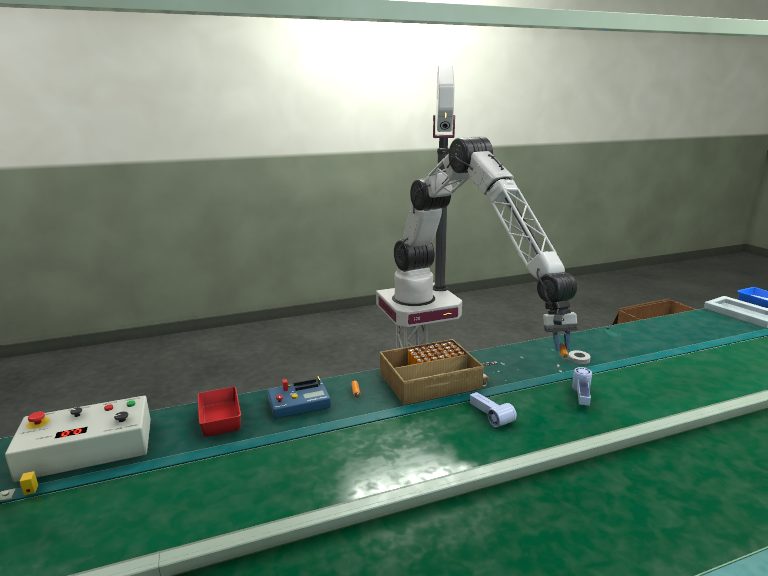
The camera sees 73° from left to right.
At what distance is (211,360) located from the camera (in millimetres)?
3463

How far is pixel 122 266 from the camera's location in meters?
3.620

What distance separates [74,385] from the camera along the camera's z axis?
3175 millimetres

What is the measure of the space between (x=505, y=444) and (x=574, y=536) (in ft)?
1.052

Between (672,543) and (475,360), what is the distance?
0.726m

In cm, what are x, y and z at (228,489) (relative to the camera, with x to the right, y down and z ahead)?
(-36.9, 47.8, 123.2)

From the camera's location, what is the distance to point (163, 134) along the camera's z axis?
345.1cm

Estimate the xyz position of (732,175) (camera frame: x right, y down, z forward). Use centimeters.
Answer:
(358.7, -115.8, 534.5)

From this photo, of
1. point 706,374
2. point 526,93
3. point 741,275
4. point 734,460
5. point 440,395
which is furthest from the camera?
point 741,275

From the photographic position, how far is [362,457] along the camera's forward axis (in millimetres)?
1337

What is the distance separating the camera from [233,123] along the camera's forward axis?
3576 millimetres

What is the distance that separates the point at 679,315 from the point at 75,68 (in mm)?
3591

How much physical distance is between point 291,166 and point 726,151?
437.7 cm

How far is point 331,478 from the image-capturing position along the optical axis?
49.76 inches

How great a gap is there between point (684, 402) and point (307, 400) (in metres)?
1.129

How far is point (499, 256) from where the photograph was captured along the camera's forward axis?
467.4cm

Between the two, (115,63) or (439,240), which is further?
(115,63)

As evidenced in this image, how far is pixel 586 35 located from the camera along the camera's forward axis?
4.281 meters

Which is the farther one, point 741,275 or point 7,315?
point 741,275

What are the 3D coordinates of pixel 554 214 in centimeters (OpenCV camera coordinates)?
(155.5, -67.0, 473.6)

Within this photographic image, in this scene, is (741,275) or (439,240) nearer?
(439,240)

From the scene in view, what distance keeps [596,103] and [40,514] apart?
4.752m

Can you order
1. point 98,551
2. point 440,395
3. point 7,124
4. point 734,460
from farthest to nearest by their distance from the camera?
1. point 7,124
2. point 440,395
3. point 734,460
4. point 98,551
